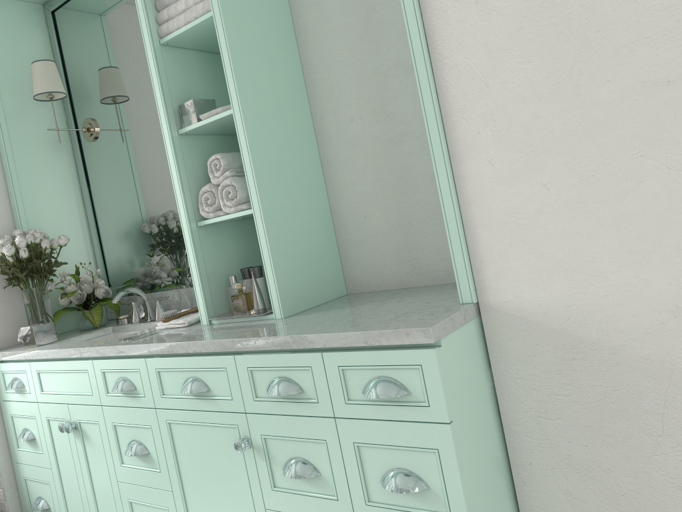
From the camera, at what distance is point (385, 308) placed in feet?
6.84

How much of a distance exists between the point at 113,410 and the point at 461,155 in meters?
1.89

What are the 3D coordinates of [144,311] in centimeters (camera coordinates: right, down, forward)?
(-109, 44, 326)

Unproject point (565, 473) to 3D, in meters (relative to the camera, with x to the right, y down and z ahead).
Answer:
(0.67, 0.72, 1.76)

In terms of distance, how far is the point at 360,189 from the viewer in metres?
2.56

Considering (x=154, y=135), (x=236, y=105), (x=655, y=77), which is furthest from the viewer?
(x=154, y=135)

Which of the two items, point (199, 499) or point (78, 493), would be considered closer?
point (199, 499)

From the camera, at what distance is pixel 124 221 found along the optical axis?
359 centimetres

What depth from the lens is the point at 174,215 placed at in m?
3.31

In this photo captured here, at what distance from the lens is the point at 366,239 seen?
101 inches

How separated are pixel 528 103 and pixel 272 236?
3.65 feet

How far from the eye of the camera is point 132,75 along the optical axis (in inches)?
133

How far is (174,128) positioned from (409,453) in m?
1.69

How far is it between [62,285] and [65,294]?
10.2 inches

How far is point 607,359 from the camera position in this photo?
5.40 feet

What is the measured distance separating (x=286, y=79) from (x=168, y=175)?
3.58 ft

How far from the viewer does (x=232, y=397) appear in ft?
7.02

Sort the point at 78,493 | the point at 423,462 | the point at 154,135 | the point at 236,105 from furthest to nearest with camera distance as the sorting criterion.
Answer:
the point at 154,135
the point at 78,493
the point at 236,105
the point at 423,462

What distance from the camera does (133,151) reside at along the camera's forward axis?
345 centimetres

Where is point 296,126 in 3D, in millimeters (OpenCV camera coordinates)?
(-195, -455, 2564)

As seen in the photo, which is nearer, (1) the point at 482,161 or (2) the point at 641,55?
(2) the point at 641,55

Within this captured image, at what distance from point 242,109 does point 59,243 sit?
164 cm
